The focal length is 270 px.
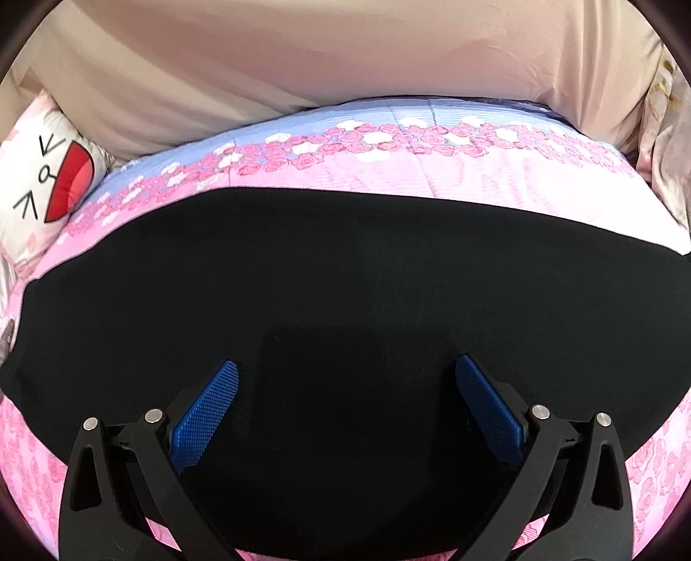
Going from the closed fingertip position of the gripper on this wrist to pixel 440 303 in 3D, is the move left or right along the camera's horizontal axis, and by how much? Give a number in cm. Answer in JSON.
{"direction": "right", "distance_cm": 4.7}

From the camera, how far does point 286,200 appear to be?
6.48 inches

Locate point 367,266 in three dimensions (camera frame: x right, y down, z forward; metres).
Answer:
(0.012, -0.007, 0.136)

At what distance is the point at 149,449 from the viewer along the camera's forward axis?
0.044 meters

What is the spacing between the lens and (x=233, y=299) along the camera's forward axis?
0.439 ft

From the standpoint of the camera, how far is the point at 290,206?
16.3 cm

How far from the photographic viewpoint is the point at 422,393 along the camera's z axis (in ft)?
0.338

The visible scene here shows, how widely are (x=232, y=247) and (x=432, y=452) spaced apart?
153mm

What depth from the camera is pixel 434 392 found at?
4.04 inches

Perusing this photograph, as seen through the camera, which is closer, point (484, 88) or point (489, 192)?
point (489, 192)

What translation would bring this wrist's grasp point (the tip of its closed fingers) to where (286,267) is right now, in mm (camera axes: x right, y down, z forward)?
(-30, -42, 10)

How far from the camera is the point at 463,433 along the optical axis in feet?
0.296

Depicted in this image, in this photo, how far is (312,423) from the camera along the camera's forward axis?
10.2 cm

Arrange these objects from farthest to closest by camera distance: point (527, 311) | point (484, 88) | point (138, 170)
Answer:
point (138, 170) → point (484, 88) → point (527, 311)

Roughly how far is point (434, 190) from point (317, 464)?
21.2 centimetres

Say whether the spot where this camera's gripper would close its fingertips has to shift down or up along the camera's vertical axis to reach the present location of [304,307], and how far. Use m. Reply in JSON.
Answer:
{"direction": "up", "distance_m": 0.022}

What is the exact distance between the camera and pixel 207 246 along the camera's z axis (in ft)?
0.507

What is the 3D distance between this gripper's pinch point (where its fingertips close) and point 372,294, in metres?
0.031

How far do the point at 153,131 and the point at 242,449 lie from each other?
54.4cm

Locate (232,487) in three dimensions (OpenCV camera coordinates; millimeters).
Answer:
(-50, 93, 84)

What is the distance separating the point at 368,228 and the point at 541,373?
0.406 feet

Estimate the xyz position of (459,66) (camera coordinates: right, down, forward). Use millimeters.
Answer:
(173, -319, 272)

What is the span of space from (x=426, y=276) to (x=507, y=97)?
464 millimetres

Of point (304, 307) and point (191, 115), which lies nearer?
point (304, 307)

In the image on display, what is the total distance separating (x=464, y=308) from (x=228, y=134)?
452 mm

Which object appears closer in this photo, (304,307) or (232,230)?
(304,307)

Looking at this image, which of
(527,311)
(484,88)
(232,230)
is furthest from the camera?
(484,88)
